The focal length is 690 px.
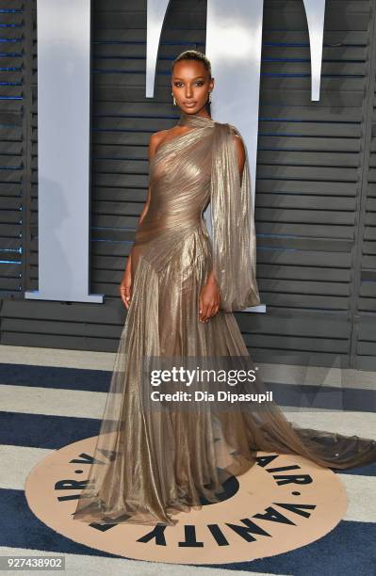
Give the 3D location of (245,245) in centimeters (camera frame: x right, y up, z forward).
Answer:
(25, 19, 302)

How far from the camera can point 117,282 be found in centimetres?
524

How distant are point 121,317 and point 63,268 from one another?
558 millimetres

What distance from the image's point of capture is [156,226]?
9.62ft

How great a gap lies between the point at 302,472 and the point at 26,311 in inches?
109

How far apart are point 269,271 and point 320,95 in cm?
129

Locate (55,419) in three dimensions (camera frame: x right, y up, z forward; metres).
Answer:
(-0.73, -0.72, 3.77)

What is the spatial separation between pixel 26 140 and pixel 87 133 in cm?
55

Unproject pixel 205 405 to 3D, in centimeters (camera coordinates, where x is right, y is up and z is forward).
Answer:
(8, -51, 301)

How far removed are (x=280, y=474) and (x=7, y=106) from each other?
347cm

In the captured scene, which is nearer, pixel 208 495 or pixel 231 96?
pixel 208 495

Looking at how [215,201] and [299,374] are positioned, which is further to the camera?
[299,374]

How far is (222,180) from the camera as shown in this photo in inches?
113

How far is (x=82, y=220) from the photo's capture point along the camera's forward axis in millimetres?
4980

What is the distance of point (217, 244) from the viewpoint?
2889 millimetres

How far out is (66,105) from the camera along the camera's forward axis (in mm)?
4891

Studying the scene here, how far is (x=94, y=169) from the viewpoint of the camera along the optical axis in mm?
5137

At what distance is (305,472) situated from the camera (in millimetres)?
3193

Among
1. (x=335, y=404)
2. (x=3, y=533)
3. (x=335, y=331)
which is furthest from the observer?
(x=335, y=331)

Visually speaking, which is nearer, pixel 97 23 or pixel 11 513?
pixel 11 513

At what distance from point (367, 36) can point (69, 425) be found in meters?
3.27

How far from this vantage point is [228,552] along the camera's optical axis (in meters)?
2.48

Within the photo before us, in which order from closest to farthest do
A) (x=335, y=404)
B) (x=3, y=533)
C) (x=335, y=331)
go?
1. (x=3, y=533)
2. (x=335, y=404)
3. (x=335, y=331)
